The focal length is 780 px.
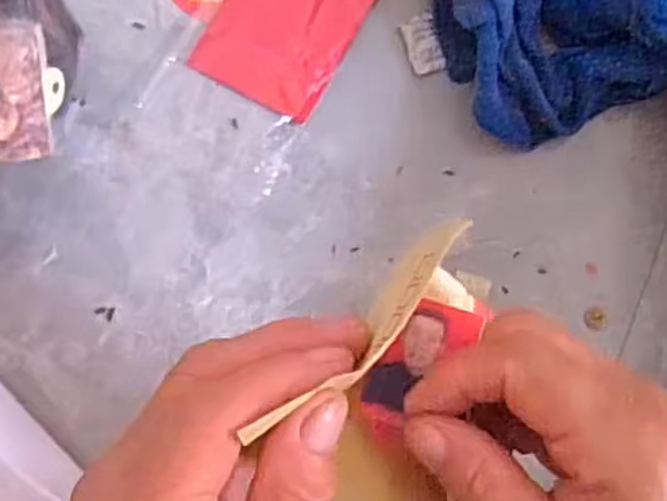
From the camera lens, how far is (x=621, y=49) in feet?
1.652

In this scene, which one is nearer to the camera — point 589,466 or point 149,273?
point 589,466

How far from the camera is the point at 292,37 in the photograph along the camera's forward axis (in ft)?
1.798

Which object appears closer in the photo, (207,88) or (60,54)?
(60,54)

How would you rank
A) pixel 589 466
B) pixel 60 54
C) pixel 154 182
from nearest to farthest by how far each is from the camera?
pixel 589 466
pixel 60 54
pixel 154 182

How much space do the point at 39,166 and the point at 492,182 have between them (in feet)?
0.987

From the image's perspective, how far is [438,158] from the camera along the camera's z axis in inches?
21.24

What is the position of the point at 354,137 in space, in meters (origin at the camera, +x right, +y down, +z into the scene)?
(0.016, -0.078, 0.539)

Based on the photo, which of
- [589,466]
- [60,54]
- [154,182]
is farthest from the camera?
[154,182]

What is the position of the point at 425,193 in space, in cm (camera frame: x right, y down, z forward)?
(6.6, -3.9, 53.8)

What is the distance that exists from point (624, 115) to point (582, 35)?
0.064 metres

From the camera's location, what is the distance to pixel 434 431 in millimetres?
226

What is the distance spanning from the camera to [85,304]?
1.725 ft

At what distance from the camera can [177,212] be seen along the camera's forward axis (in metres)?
0.534

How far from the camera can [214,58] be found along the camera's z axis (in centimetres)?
54.3

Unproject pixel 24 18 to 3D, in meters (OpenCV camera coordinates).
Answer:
(-0.168, -0.128, 0.453)

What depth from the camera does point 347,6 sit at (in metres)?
0.552

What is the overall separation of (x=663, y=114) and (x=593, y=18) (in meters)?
0.085

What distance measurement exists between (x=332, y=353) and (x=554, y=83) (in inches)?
14.18

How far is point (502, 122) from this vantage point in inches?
20.46

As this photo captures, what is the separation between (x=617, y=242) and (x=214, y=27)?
1.043 feet

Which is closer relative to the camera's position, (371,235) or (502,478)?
(502,478)

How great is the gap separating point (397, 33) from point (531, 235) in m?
0.171
